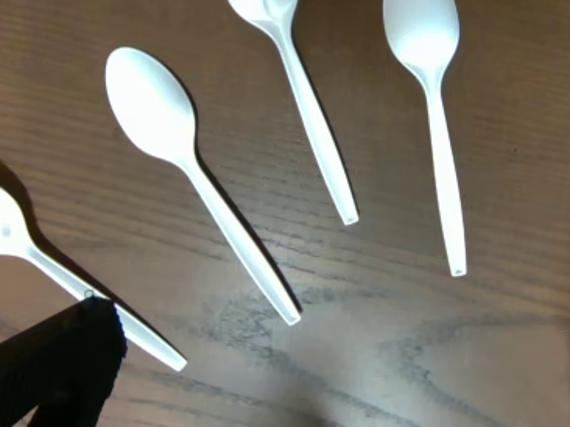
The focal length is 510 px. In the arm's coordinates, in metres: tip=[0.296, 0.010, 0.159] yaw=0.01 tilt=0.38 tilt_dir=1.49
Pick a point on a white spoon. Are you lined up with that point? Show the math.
White spoon: pixel (418, 0)
Spot straight below the gripper: (337, 185)
Gap right in the picture ≈ 0.040 m
Gap up in the picture ≈ 0.094 m
Picture right, in the arm's axes = (cos(yaw), sin(yaw)) = (cos(0.01), sin(0.01)) = (1.000, 0.010)
Picture up, in the arm's axes = (-sin(yaw), cos(yaw)) = (-0.010, 1.000)
Move = gap right * picture right + gap up * picture up = 0.040 * (1.000, 0.010) + 0.094 * (-0.010, 1.000) = (0.039, 0.094) m
New position = tip + move = (0.296, 0.010) + (0.039, 0.094) = (0.335, 0.104) m
Length of the move = sqrt(0.039^2 + 0.094^2) = 0.102 m
Lined up (within 0.02 m)? 0.102 >= 0.02, so no
